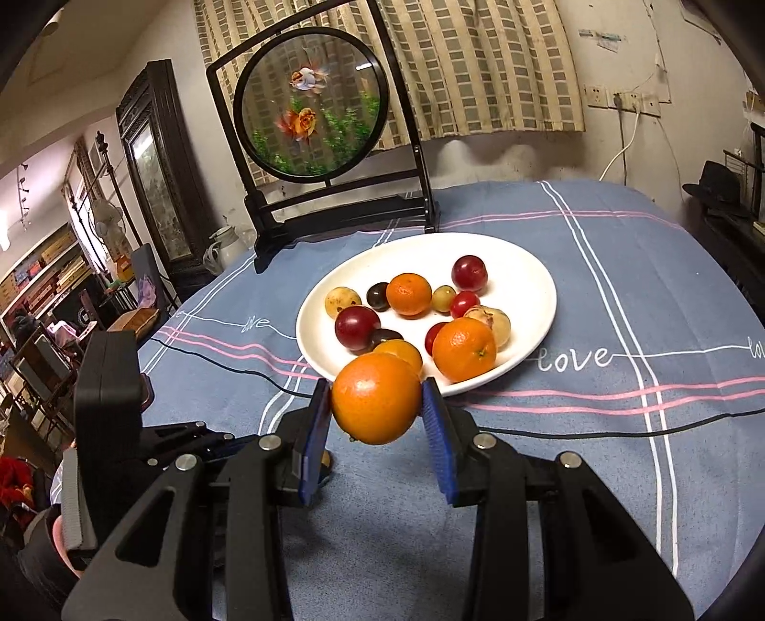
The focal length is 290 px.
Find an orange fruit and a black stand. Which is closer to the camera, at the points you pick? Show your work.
Orange fruit: at (376, 391), depth: about 10.6 cm
Black stand: at (275, 236), depth: about 57.7 cm
Compare the depths: 10.6 < 57.7
Closer to the camera: orange fruit
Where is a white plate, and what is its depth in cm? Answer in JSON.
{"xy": [521, 287], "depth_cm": 26.9}
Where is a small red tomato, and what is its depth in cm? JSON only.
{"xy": [463, 300], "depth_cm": 25.5}
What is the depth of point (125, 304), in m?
2.158
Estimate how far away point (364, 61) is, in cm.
33.1
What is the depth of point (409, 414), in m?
0.109
